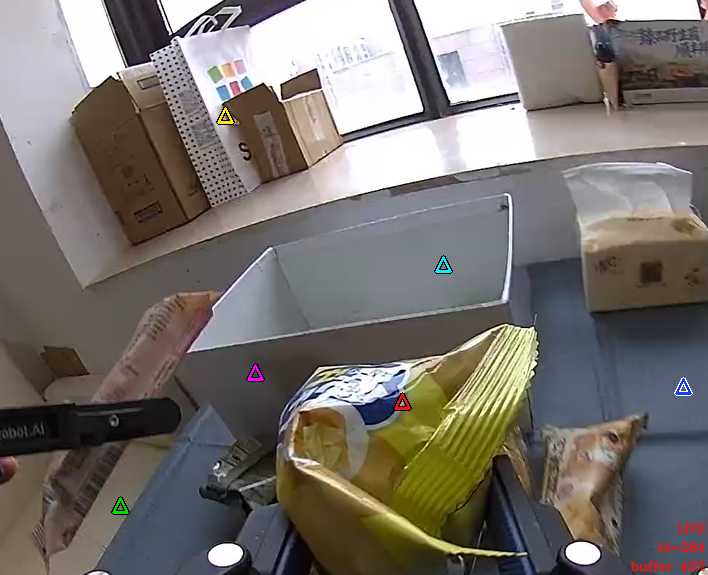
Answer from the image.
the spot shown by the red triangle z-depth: 3.7 inches
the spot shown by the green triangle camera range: 32.0 inches
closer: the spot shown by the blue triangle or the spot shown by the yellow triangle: the spot shown by the blue triangle
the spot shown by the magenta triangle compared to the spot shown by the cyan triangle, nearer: the spot shown by the magenta triangle
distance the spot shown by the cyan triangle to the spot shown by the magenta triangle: 9.2 inches
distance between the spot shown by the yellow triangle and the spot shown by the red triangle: 37.9 inches
